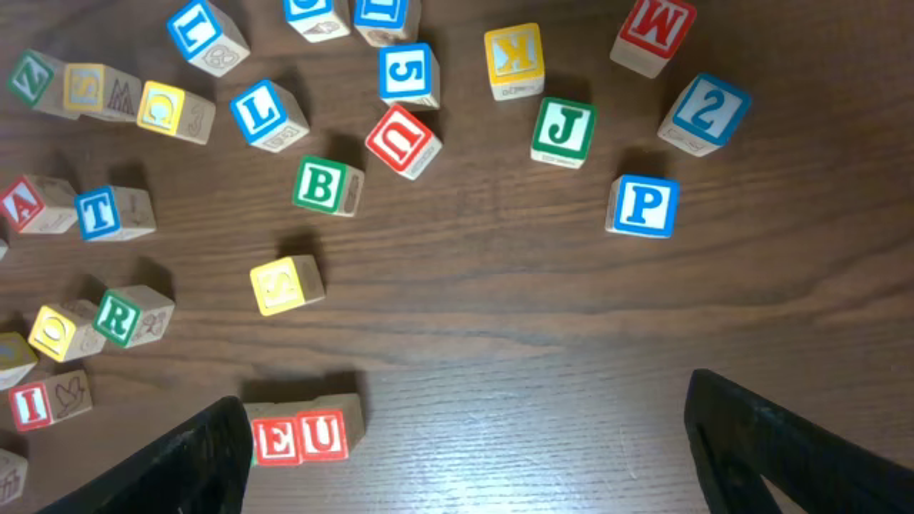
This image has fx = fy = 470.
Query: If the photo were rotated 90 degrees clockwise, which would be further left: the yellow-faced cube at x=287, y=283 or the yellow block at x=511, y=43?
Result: the yellow-faced cube
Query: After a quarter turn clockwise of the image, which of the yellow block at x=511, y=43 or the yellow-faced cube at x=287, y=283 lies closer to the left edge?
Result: the yellow-faced cube
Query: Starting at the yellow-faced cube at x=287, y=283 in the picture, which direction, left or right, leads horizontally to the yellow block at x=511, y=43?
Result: right
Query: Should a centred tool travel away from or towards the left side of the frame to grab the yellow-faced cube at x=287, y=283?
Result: towards
